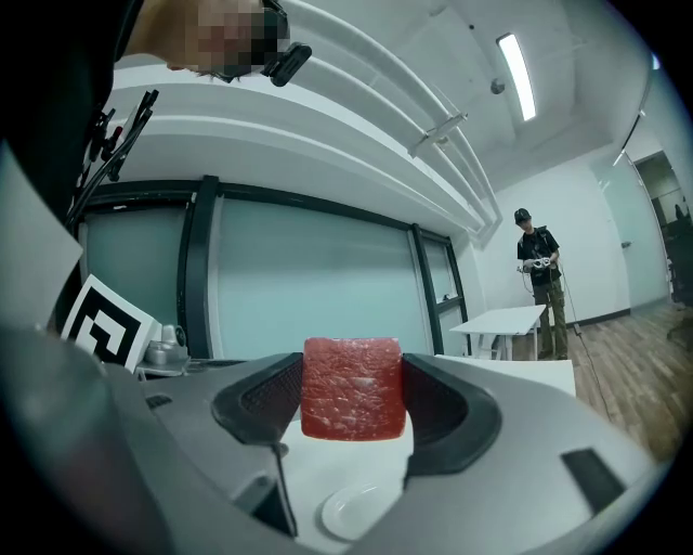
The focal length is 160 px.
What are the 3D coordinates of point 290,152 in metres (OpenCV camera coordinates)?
(-0.259, -0.550, 0.600)

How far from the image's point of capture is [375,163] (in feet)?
3.161

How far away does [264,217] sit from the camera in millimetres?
821

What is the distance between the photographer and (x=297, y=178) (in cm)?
77.2

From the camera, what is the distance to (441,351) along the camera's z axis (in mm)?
1405

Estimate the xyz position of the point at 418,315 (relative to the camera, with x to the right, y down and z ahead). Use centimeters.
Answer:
(64.6, 36.6, 144.3)

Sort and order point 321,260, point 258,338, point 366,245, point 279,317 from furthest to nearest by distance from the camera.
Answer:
1. point 366,245
2. point 321,260
3. point 279,317
4. point 258,338

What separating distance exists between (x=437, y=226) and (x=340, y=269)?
4.383 ft

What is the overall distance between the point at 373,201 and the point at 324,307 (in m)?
0.796

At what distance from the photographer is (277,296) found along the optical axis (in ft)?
2.592

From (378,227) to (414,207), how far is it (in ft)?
1.119

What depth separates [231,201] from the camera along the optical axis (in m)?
0.720

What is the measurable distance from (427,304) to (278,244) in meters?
1.374

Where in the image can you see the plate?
(353, 508)

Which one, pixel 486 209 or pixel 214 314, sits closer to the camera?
pixel 214 314

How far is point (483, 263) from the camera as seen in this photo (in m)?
2.509

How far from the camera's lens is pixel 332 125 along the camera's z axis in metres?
0.678

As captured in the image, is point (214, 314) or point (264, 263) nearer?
point (214, 314)
